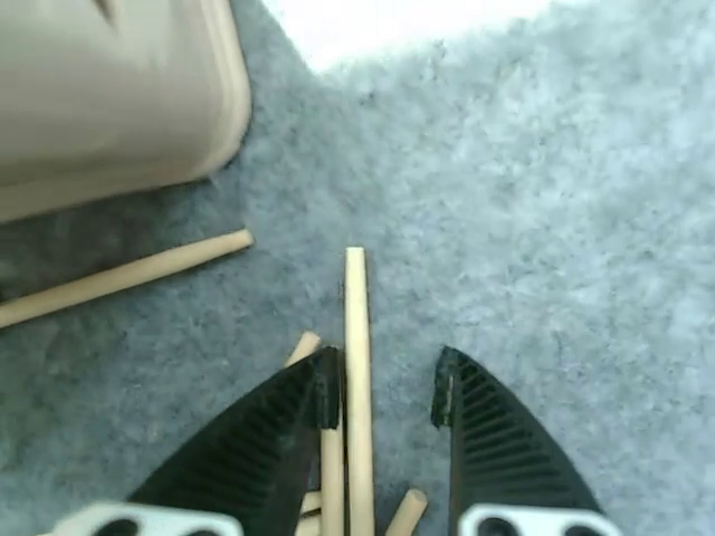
Tell me how far into the scene the surface at (423, 371) sits, measured from the camera. Roughly is fine.

About 5 inches

Depth reading at the surface at (325, 390)? Roughly is fine.

About 4 inches

Does the surface at (663, 328) fall at a range of less than 10 inches from the camera? Yes or no?

Yes

